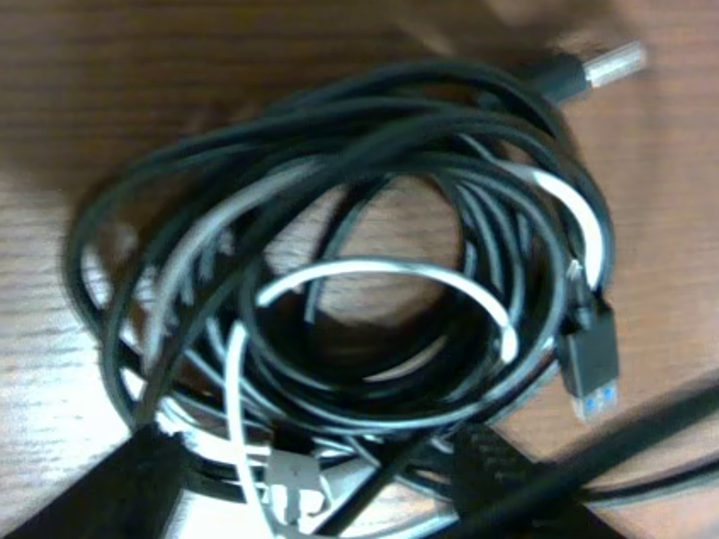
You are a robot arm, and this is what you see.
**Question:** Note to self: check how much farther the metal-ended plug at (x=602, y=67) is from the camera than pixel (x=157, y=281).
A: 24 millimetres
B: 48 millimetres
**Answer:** A: 24 millimetres

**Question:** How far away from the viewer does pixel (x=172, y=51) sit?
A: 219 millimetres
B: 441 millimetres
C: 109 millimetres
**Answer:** C: 109 millimetres

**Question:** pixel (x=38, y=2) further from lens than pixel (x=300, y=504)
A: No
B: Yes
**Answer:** A: No

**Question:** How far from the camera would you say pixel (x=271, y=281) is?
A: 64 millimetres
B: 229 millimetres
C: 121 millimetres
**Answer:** C: 121 millimetres

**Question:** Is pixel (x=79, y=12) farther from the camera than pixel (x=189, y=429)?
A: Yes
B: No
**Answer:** B: No

